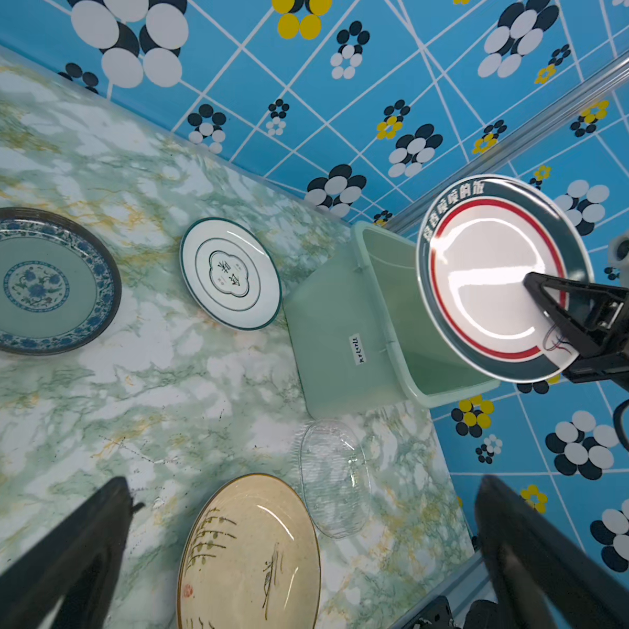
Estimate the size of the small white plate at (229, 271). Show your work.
Physical size ≈ 17.9 cm
Edge pixels: (196, 221), (263, 326)
Apparent size = sqrt((263 - 196)^2 + (326 - 221)^2) = 125 px
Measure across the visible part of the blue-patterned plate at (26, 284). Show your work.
Physical size ≈ 14.5 cm
Edge pixels: (11, 351), (39, 210)
Apparent size = sqrt((39 - 11)^2 + (351 - 210)^2) = 144 px
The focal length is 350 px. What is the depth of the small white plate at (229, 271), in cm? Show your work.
Distance from the camera = focal length * physical size / apparent size = 350 * 17.9 / 125 = 50.1 cm
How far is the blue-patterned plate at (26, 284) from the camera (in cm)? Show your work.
Distance from the camera = focal length * physical size / apparent size = 350 * 14.5 / 144 = 35.2 cm
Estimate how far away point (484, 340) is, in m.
0.32
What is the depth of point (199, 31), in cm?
50.8
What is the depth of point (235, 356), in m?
0.49
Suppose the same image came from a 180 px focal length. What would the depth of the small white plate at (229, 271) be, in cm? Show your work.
Distance from the camera = focal length * physical size / apparent size = 180 * 17.9 / 125 = 25.8 cm
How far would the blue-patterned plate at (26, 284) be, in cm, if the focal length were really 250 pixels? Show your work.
Distance from the camera = focal length * physical size / apparent size = 250 * 14.5 / 144 = 25.2 cm
